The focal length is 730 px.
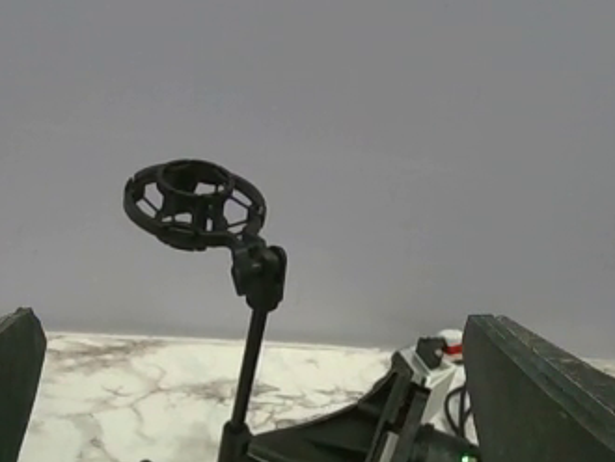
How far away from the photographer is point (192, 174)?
49.1 cm

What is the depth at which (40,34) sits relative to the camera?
0.64 m

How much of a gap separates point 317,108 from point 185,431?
1.120ft

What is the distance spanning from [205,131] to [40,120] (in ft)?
0.51

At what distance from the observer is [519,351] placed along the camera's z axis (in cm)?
12.0

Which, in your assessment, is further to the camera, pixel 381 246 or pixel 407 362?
pixel 381 246

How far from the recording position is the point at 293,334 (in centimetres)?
86.2

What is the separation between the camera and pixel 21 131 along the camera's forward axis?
26.92 inches

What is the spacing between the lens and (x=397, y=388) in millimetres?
509

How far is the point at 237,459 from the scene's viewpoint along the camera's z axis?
19.38 inches

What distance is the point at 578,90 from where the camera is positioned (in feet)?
2.49

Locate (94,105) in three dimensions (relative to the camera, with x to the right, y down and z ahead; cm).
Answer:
(-20.1, -11.8, 68.3)

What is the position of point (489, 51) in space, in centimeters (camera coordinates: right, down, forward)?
(17.8, -17.6, 72.3)

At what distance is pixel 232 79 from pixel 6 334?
23.10 inches

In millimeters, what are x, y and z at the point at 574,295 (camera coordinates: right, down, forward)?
(329, 79, 904)

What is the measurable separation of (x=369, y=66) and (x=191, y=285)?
0.30 meters

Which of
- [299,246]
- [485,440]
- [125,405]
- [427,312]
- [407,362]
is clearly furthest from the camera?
[427,312]

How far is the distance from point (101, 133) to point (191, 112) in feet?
0.29

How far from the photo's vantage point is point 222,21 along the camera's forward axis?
2.178 feet

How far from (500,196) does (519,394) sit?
28.42 inches

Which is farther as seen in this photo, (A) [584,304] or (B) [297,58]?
(A) [584,304]

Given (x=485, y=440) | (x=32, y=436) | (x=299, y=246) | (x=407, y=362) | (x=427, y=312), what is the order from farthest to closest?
(x=427, y=312) > (x=299, y=246) > (x=32, y=436) > (x=407, y=362) > (x=485, y=440)

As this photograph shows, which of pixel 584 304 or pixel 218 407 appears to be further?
pixel 584 304
